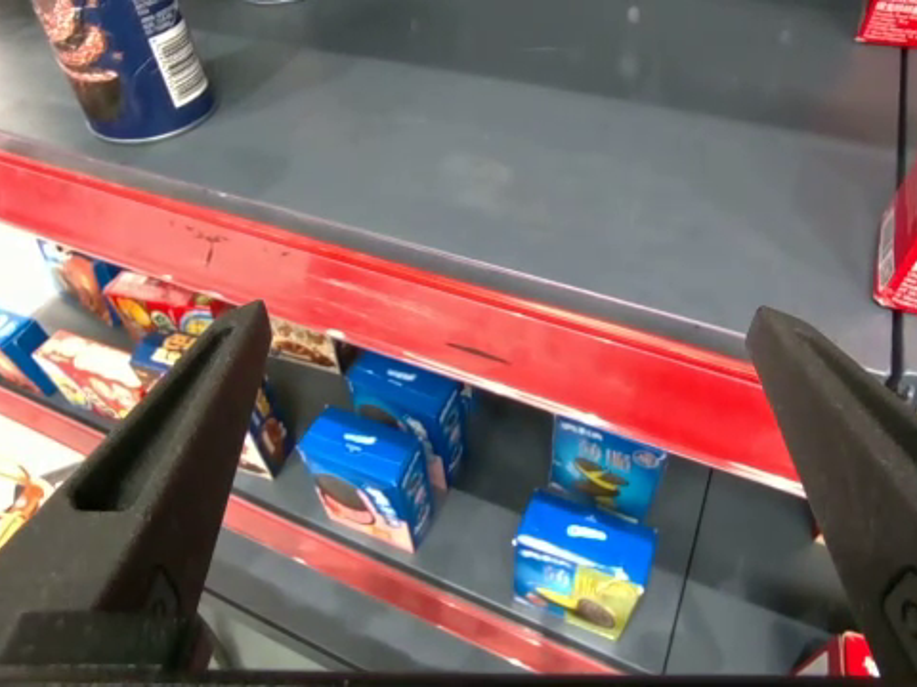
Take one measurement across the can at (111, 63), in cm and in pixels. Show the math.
True span ≈ 6.1 cm
Edge pixels: (69, 81), (188, 33)
Span in pixels = √((188 - 69)² + (81 - 33)²) = 128 px
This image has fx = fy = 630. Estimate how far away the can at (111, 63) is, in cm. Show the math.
Depth = focal length × true span / span in pixels = 630 × 6.1 / 128 = 30.0 cm
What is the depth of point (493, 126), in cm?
31.4
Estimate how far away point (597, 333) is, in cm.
23.2
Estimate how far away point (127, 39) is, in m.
0.287
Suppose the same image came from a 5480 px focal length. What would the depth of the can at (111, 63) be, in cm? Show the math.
Depth = focal length × true span / span in pixels = 5480 × 6.1 / 128 = 261.2 cm
